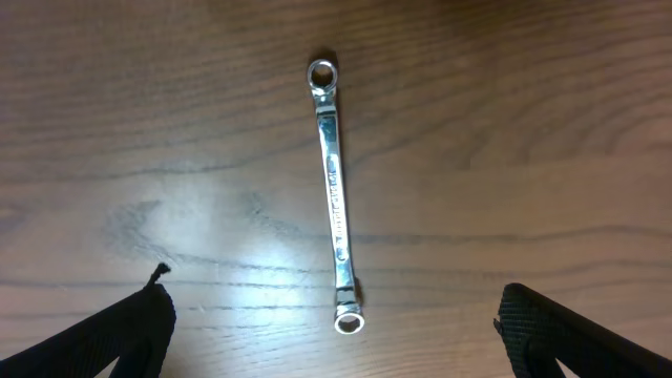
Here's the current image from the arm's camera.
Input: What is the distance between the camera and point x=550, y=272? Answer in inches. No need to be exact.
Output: 9 in
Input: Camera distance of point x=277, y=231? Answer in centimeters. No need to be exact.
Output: 20 cm
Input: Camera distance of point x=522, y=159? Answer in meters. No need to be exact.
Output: 0.20 m
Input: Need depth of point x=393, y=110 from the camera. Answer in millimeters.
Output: 185 mm
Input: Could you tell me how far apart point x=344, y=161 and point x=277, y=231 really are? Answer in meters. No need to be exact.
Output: 0.06 m
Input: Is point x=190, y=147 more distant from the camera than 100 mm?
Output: yes
